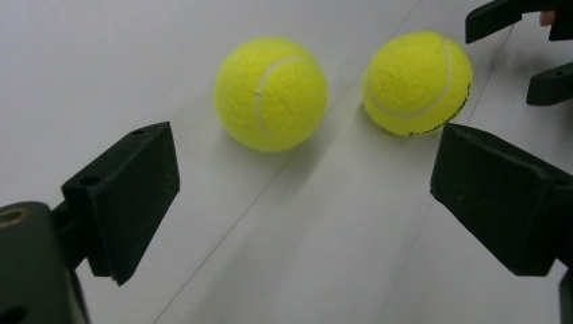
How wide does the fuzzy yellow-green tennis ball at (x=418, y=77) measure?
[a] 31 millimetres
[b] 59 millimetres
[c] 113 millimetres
b
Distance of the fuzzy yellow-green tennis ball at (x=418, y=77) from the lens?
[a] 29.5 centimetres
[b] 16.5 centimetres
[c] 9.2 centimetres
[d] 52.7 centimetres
b
